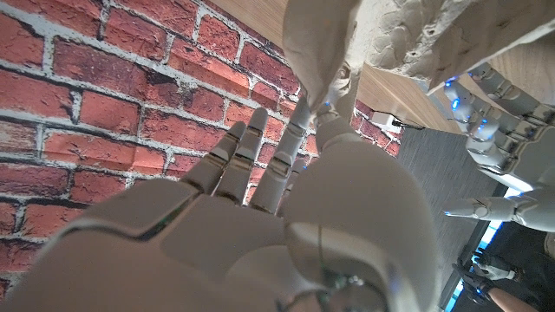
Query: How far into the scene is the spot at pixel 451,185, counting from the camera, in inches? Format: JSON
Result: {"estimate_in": 64.7}
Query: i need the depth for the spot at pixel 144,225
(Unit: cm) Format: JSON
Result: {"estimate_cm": 5.8}
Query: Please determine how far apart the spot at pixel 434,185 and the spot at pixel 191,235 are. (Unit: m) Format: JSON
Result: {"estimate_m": 2.194}
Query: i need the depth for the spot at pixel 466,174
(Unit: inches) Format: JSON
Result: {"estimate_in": 62.1}
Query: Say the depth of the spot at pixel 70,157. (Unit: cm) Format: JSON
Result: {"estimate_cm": 35.6}
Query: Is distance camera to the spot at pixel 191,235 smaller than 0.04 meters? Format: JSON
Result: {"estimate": false}
